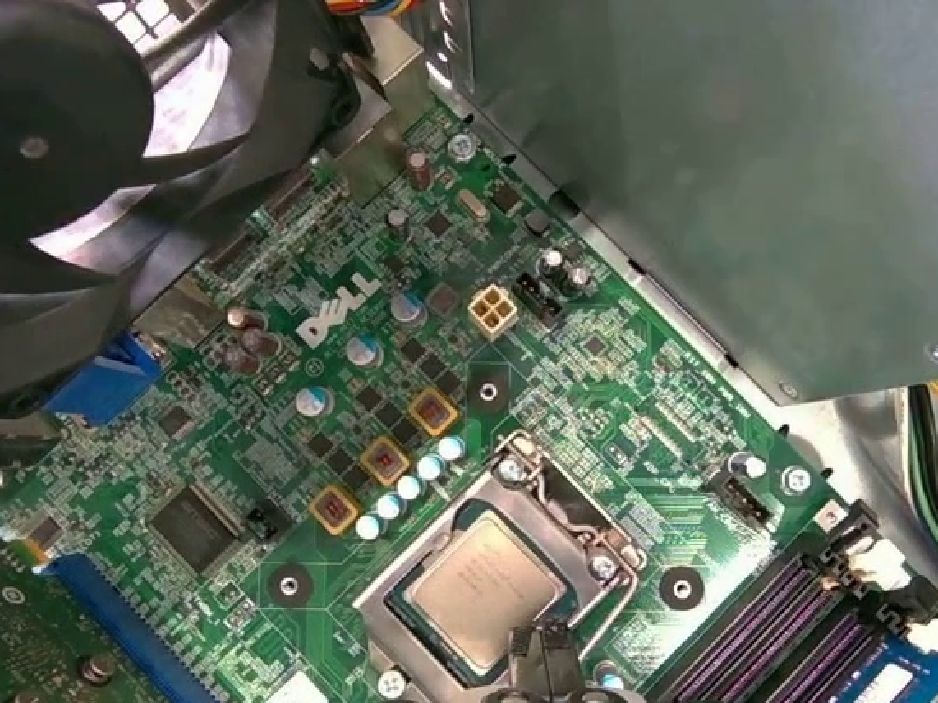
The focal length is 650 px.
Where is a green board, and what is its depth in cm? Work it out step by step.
Location: (625, 406)
Endpoints: (224, 693), (622, 278)
Span in the image = √((622 - 224)² + (693 - 278)²) = 575 px
Actual span ≈ 15.7 cm
Depth = focal length · actual span / span in the image = 650 · 15.7 / 575 = 17.7 cm
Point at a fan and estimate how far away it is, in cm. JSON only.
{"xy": [66, 91], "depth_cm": 8.3}
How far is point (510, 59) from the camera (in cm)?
15.7
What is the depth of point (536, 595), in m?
0.171
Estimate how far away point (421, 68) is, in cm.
16.8
